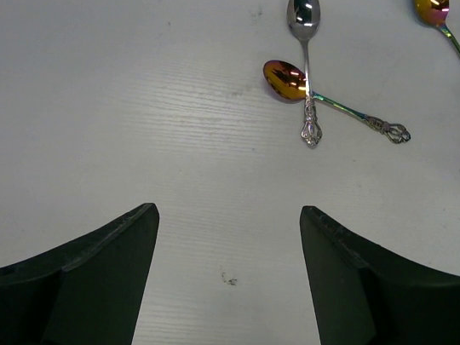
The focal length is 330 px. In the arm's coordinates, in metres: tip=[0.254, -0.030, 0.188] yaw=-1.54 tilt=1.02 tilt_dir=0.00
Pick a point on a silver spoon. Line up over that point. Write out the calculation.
Silver spoon: at (304, 6)
Going straight down, the gripper lands at: (227, 215)
Error right in the image ≈ 0.075 m
Error up in the image ≈ 0.205 m
Image right, in the arm's axes = (cos(yaw), sin(yaw)) = (cos(-1.54), sin(-1.54)) = (0.031, -1.000)
Image up, in the arm's axes = (-sin(yaw), cos(yaw)) = (1.000, 0.031)
Move = error right · image right + error up · image up = 0.075 · (0.031, -1.000) + 0.205 · (1.000, 0.031) = (0.207, -0.069) m
Goal = tip + move = (0.254, -0.030) + (0.207, -0.069) = (0.461, -0.099) m
Distance to move = √(0.207² + (-0.069)²) = 0.218 m
Lined up already (within 0.02 m)? 0.218 ≥ 0.02, so no
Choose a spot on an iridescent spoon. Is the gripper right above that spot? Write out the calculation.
Iridescent spoon: at (284, 78)
Going straight down, the gripper lands at: (227, 215)
Error right in the image ≈ 0.055 m
Error up in the image ≈ 0.130 m
Image right, in the arm's axes = (cos(yaw), sin(yaw)) = (cos(-1.54), sin(-1.54)) = (0.031, -1.000)
Image up, in the arm's axes = (-sin(yaw), cos(yaw)) = (1.000, 0.031)
Move = error right · image right + error up · image up = 0.055 · (0.031, -1.000) + 0.130 · (1.000, 0.031) = (0.132, -0.051) m
Goal = tip + move = (0.254, -0.030) + (0.132, -0.051) = (0.386, -0.081) m
Distance to move = √(0.132² + (-0.051)²) = 0.142 m
Lined up (within 0.02 m)? 0.142 ≥ 0.02, so no
